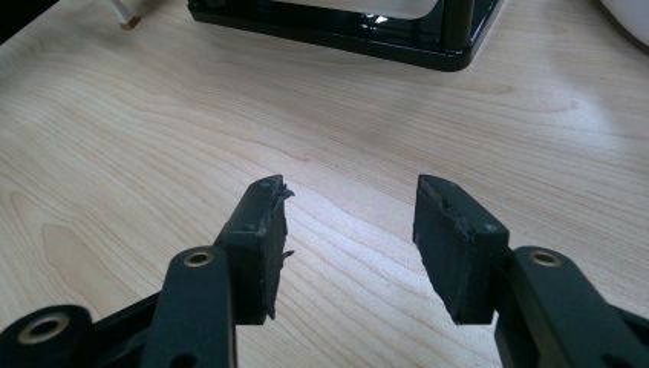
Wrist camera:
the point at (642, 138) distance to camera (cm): 16.2
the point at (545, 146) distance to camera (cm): 17.3
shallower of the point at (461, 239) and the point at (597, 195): point at (461, 239)
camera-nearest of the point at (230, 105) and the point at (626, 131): point at (626, 131)
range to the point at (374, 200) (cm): 18.1
